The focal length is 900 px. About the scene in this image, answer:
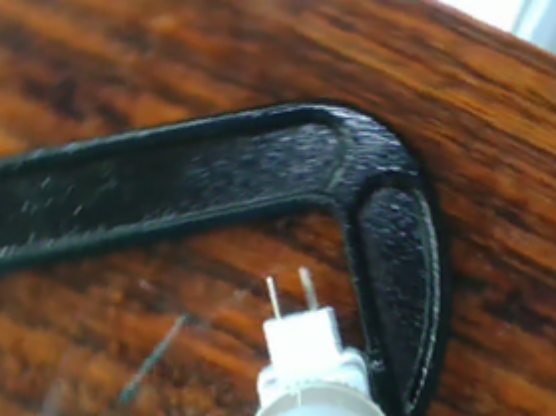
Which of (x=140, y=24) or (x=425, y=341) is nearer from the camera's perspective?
(x=425, y=341)

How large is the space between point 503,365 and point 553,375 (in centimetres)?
2.1

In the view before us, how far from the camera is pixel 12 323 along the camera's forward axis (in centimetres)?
36.5

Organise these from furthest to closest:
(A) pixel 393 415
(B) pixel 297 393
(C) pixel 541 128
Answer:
1. (C) pixel 541 128
2. (A) pixel 393 415
3. (B) pixel 297 393

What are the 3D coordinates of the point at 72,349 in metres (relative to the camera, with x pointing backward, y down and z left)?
(-0.364, 0.057, 0.082)

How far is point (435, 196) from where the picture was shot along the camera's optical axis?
0.348m

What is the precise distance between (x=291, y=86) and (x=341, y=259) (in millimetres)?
73

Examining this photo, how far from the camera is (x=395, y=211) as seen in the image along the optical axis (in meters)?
0.348

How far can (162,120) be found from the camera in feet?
1.200

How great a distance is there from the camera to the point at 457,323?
1.182ft

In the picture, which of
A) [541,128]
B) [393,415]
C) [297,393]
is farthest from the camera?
[541,128]

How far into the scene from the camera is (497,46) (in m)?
0.364

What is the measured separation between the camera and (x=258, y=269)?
0.364 metres

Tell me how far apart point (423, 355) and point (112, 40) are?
0.175 m

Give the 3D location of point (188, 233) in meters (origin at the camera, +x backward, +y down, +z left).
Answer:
(-0.363, 0.010, 0.036)

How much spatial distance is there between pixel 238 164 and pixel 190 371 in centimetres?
8.6

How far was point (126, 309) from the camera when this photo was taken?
14.35 inches

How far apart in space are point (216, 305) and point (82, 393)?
6.3 centimetres

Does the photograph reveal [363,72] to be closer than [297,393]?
No

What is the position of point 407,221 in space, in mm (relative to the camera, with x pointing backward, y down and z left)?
(-348, 5, -50)

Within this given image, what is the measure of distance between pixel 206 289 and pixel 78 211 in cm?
5.8

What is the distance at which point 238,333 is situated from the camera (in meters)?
0.363

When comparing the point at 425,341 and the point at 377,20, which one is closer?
the point at 425,341
